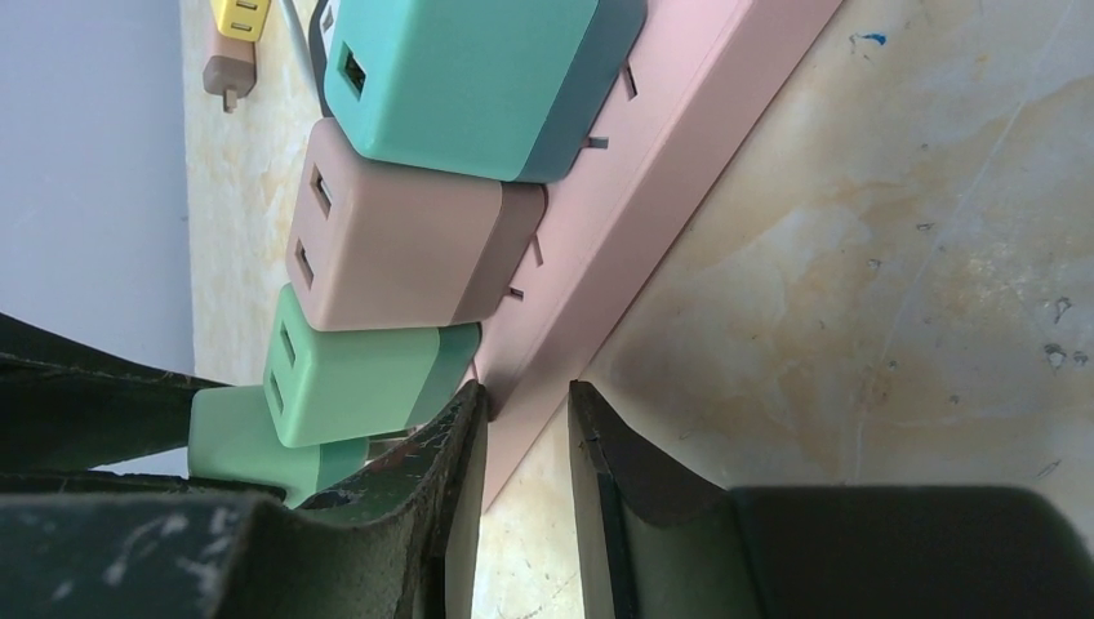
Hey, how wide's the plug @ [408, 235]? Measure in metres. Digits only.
0.050
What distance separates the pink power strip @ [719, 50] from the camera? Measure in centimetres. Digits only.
9.4
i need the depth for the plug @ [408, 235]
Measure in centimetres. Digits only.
11.0
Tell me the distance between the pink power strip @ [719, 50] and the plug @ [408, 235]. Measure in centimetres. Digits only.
6.6
